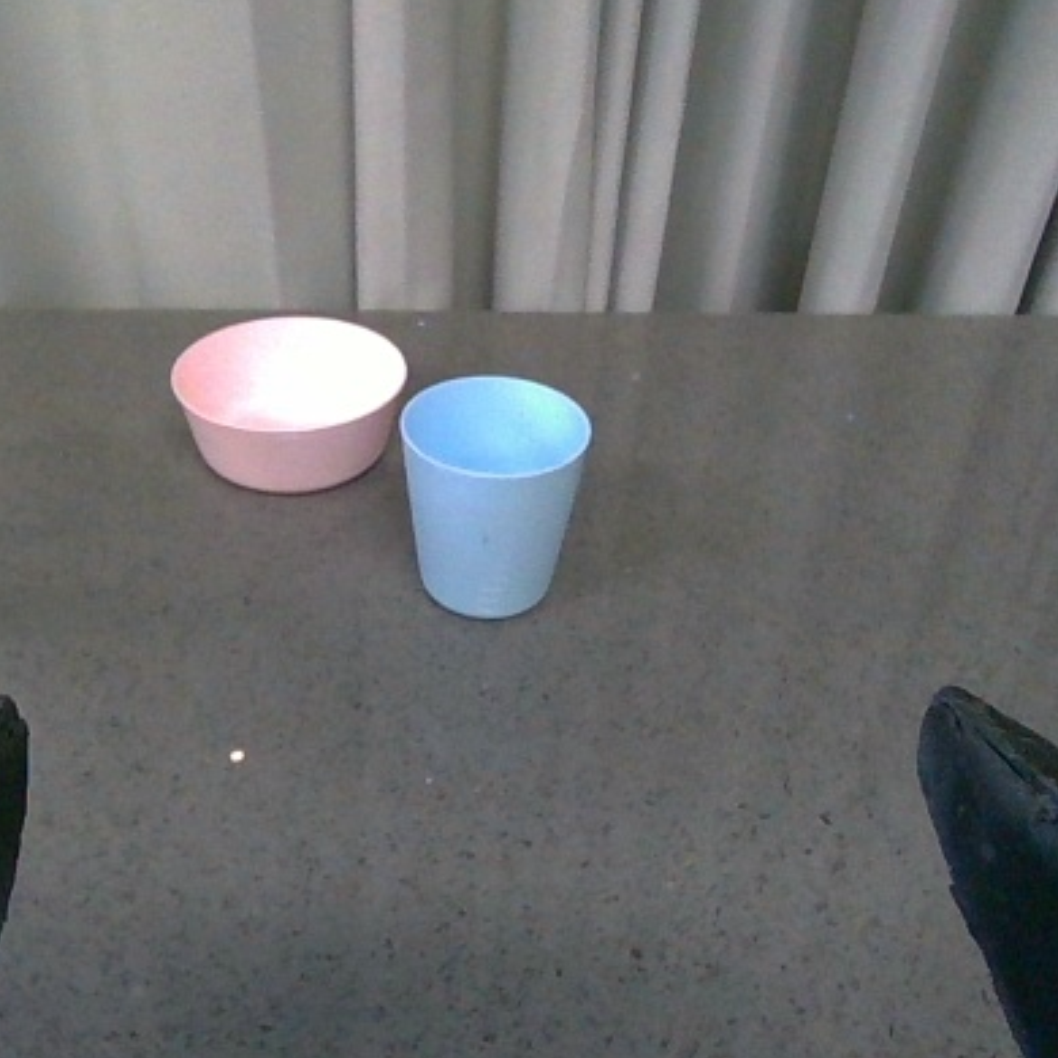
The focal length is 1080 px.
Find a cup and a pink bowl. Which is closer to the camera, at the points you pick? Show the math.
Cup: at (497, 446), depth ≈ 48.7 cm
Pink bowl: at (286, 397), depth ≈ 61.9 cm
Depths: 48.7 < 61.9
Closer: cup
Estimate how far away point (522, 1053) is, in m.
0.31
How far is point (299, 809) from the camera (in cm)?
38.3
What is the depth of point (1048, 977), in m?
0.08
